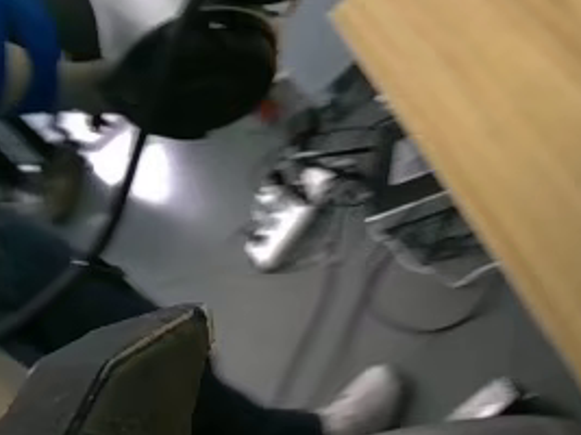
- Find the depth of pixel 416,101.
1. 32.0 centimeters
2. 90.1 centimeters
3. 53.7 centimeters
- 3. 53.7 centimeters
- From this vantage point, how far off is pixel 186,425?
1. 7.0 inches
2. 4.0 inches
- 2. 4.0 inches
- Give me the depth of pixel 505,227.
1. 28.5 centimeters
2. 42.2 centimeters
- 2. 42.2 centimeters
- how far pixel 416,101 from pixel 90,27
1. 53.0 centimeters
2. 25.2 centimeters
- 2. 25.2 centimeters
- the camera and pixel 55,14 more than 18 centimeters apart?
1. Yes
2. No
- 1. Yes
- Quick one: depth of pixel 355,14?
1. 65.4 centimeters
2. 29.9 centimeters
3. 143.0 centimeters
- 1. 65.4 centimeters
